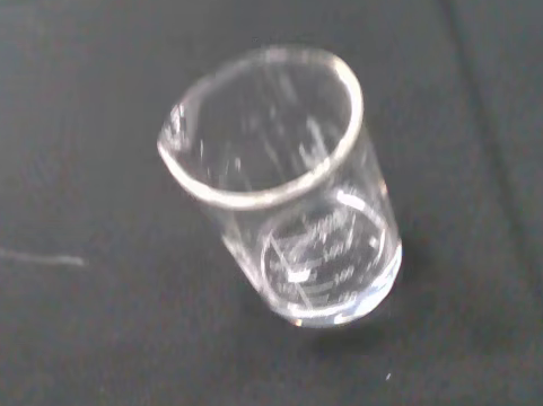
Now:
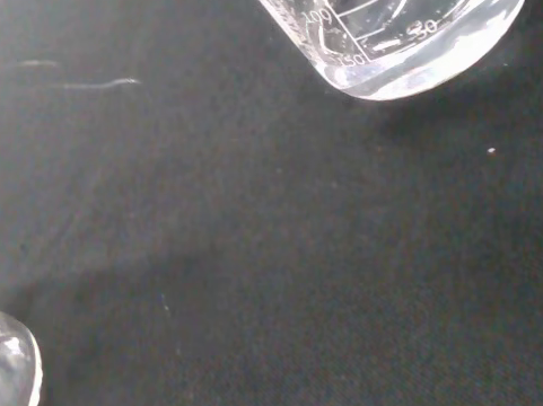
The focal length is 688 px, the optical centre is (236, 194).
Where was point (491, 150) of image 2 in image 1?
[389, 375]
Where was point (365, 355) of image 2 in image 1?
out of view
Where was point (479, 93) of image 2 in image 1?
[376, 332]
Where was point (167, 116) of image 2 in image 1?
[122, 303]
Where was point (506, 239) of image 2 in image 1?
out of view
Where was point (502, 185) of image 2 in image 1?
[398, 403]
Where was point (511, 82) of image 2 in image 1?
[396, 328]
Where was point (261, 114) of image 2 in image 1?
[212, 317]
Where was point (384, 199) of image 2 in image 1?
[321, 403]
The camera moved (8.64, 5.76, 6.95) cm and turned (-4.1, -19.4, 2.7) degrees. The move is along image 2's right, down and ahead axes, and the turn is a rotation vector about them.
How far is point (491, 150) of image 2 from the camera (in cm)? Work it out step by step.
Match in image 1: (389, 375)
Lens distortion: small
Without the rotation = (389, 375) rotated by (4.1, 19.4, -2.7) degrees = (668, 332)
Disparity in y = 332 - 150 = 182 px
Pixels from centre = 332 - 194 = 138 px
Depth = (focal length * move down - pixels from centre * move ahead) / disparity = (688 * 5.76 - 138 * 6.95) / 182 = (3962.88 - 959.1) / 182 = 3003.78 / 182 = 16.5 cm
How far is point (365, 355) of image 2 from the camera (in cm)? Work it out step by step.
Match in image 1: out of view, so can't triangulate
Depth ≈ 15.6 cm
